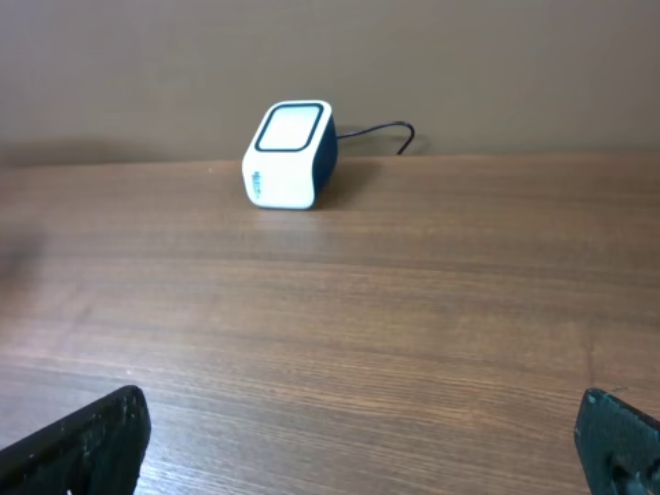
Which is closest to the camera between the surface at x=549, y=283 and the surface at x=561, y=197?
The surface at x=549, y=283
